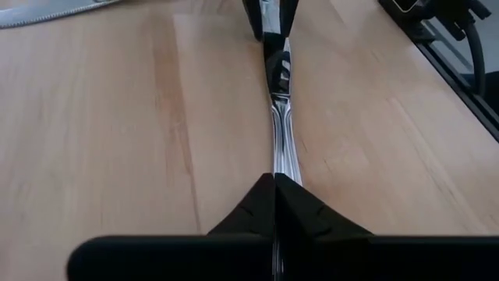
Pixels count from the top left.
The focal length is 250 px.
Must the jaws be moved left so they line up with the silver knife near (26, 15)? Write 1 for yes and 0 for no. 1
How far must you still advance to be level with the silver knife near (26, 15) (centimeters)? That'd be 5.4 centimeters.
